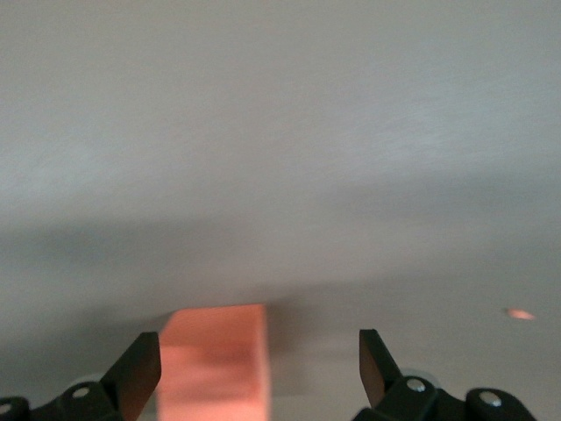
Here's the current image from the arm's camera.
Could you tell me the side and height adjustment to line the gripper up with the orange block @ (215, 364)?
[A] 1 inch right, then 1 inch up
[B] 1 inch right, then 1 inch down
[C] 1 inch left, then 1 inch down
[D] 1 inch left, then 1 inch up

[C]

